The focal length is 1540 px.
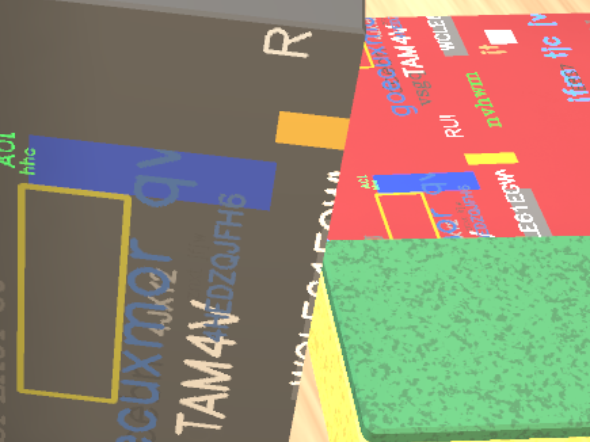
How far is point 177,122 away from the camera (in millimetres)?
314

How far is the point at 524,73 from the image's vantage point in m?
0.564

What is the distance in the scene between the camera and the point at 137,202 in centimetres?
32.9

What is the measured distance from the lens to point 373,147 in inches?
20.57

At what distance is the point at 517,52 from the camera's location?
574 millimetres

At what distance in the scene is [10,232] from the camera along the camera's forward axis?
0.336 meters

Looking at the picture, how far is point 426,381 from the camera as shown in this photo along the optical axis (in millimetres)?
411
